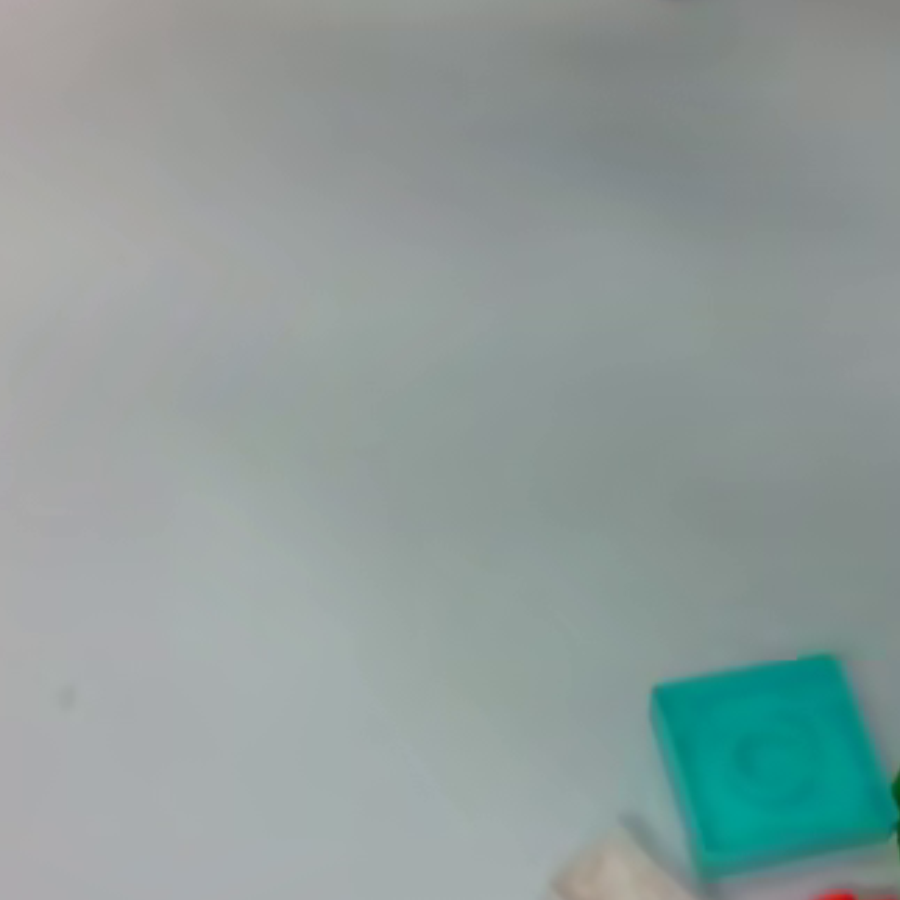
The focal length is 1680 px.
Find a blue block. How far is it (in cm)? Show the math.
Location: (773, 767)
Edge pixels: (673, 784), (869, 740)
Size in the image = √((869 − 673)² + (784 − 740)²) = 201 px
Actual size ≈ 3.2 cm
Distance = focal length × actual size / size in the image = 1680 × 3.2 / 201 = 26.7 cm
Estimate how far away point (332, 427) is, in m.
0.31
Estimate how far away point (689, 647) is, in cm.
28.8
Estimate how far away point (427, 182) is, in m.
0.34
